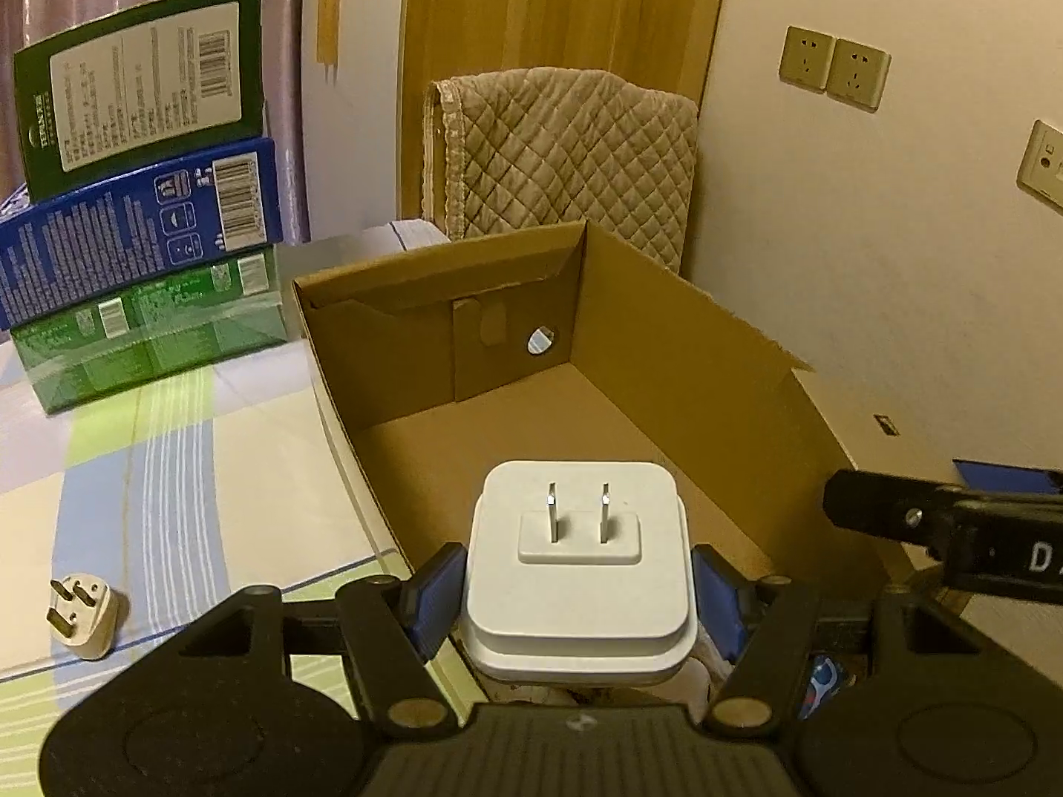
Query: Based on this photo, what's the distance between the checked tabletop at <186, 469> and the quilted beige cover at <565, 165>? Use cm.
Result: 56.5 centimeters
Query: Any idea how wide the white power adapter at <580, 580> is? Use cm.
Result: 5.5 centimeters
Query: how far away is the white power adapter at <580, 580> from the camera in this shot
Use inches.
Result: 5.0 inches
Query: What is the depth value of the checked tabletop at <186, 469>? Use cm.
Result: 32.4 centimeters
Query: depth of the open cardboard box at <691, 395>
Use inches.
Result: 13.9 inches
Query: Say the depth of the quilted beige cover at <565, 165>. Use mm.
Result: 666 millimeters
